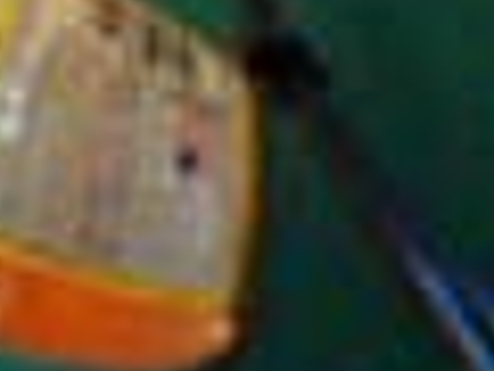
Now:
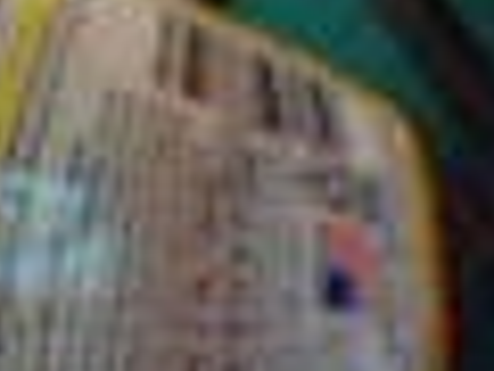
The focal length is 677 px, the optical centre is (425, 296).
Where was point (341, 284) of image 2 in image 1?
[189, 160]
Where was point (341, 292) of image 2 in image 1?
[189, 165]
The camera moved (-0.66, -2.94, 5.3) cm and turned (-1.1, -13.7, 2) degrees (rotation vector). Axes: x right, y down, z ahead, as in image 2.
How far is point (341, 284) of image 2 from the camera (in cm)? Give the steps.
In image 1: (189, 160)
Lens distortion: too large to triangulate
Estimated depth ≈ 9.4 cm
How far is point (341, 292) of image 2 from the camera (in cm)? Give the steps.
In image 1: (189, 165)
Lens distortion: too large to triangulate
Estimated depth ≈ 9.4 cm
